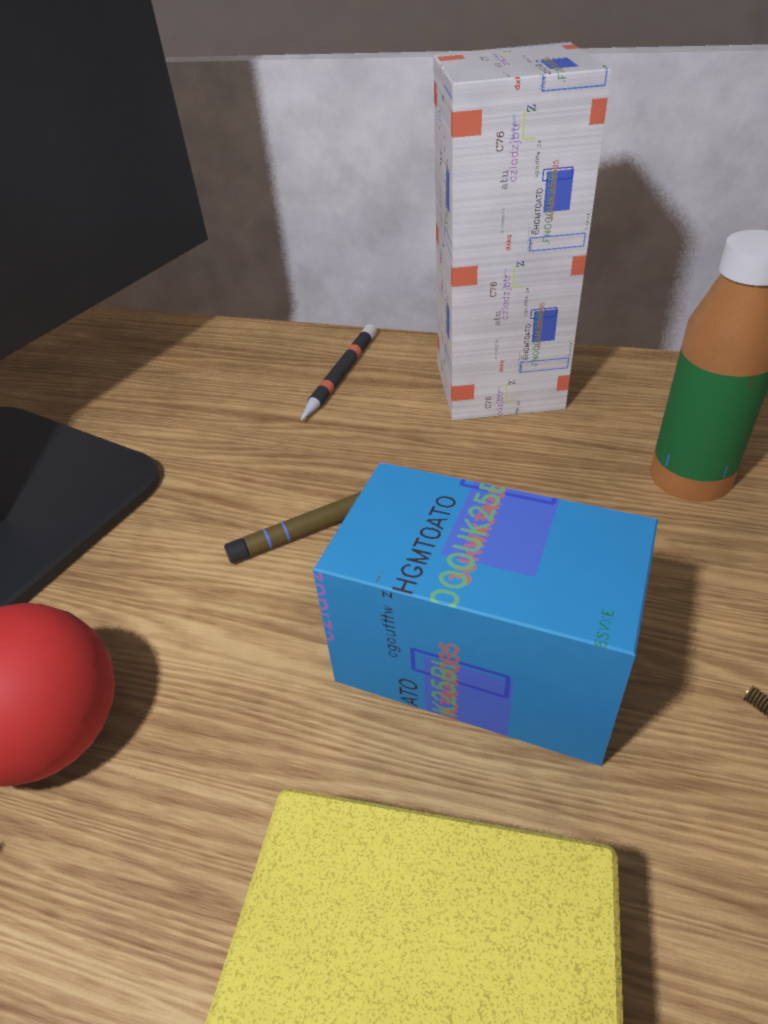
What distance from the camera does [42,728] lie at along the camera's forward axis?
257 mm

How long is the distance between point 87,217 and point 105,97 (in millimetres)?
68

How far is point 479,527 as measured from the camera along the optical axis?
27.4cm

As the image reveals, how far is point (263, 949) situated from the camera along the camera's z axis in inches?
8.03

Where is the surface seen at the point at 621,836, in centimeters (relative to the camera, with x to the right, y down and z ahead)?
(8.9, 12.1, 25.9)

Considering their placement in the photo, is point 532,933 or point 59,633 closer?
point 532,933

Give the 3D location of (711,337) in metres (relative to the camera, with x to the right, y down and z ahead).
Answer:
(0.155, -0.082, 0.328)

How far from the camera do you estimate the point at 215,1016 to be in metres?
0.193

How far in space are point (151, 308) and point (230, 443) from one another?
15.91 inches

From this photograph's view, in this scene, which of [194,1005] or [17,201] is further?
[17,201]

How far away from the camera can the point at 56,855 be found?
10.55 inches

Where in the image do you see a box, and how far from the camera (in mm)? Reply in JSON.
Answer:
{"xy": [513, 220], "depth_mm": 371}

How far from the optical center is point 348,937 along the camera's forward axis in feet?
0.672

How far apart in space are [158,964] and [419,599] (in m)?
0.154

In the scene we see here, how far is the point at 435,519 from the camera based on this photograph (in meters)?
0.279

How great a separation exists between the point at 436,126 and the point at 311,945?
0.397 metres

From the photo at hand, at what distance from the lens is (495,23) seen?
114.36 inches

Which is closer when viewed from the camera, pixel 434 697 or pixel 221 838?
pixel 221 838
